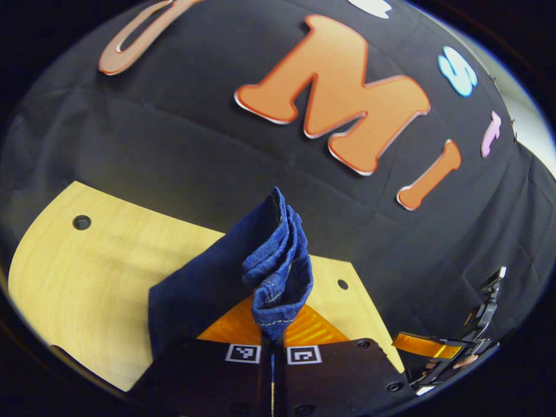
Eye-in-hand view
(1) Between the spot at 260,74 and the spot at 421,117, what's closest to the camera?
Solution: the spot at 260,74
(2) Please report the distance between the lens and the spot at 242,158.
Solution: 41.4 cm
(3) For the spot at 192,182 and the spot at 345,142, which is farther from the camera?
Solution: the spot at 192,182
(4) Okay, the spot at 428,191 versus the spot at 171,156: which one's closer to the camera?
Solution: the spot at 171,156
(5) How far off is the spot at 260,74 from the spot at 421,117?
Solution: 37.6 cm
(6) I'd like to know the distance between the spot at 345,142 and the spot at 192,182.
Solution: 38.5 cm
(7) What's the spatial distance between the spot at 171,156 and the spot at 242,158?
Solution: 17.4 cm
